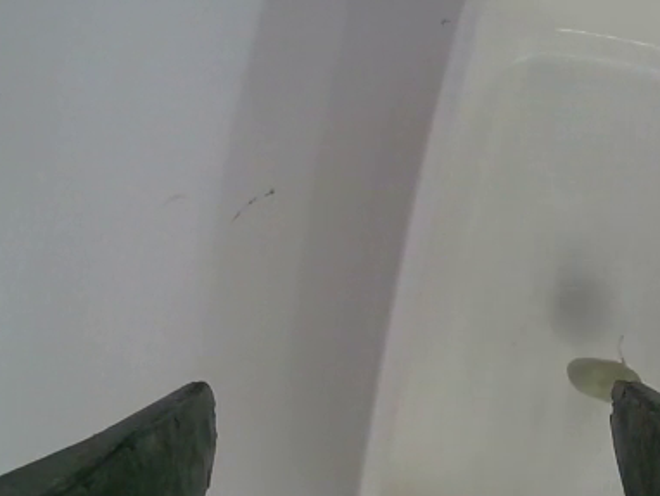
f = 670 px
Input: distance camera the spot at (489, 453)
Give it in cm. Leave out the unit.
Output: 32.7
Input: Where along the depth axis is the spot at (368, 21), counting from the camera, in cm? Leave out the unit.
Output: 34.2
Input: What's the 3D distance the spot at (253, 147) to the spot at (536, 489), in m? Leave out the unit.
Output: 0.223
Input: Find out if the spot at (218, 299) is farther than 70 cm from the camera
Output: No
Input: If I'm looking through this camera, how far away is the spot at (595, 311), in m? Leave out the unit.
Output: 0.336
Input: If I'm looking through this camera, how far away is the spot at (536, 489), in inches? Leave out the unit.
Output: 12.9
